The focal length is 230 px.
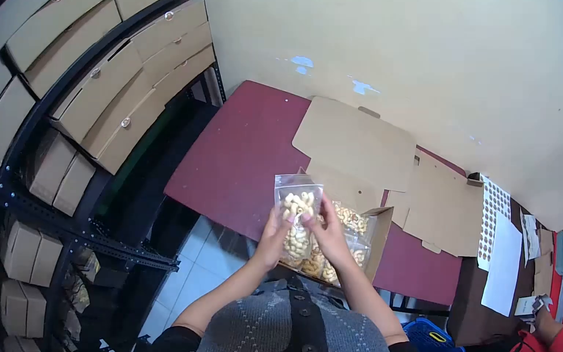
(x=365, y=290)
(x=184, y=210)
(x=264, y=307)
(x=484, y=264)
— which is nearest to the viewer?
(x=264, y=307)

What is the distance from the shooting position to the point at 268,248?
14.76 inches

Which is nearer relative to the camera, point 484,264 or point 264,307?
point 264,307

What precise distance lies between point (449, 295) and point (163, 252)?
1.550 metres

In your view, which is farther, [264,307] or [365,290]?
[365,290]

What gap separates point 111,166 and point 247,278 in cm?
54.3

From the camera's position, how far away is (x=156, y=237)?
4.117ft

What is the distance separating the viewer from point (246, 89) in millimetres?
1002

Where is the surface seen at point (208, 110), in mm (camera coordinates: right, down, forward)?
(-481, -430, 1391)

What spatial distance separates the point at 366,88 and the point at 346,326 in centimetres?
81.6

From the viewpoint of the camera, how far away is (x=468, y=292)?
1.847 ft

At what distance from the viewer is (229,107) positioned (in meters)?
0.955

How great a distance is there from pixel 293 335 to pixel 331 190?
0.595 metres

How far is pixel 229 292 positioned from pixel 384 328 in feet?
1.097

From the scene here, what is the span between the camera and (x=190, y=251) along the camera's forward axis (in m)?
1.371

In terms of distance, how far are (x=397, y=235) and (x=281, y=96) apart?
0.762m

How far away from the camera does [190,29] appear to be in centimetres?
62.4

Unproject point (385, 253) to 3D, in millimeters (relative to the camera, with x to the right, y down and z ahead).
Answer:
(354, 264, 679)

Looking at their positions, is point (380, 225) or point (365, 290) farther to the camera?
point (380, 225)

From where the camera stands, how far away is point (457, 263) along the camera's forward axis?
644 mm

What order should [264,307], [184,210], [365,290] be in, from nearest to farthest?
1. [264,307]
2. [365,290]
3. [184,210]

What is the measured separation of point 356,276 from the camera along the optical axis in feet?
1.211

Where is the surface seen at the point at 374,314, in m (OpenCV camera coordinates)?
(0.185, 0.281, 0.364)
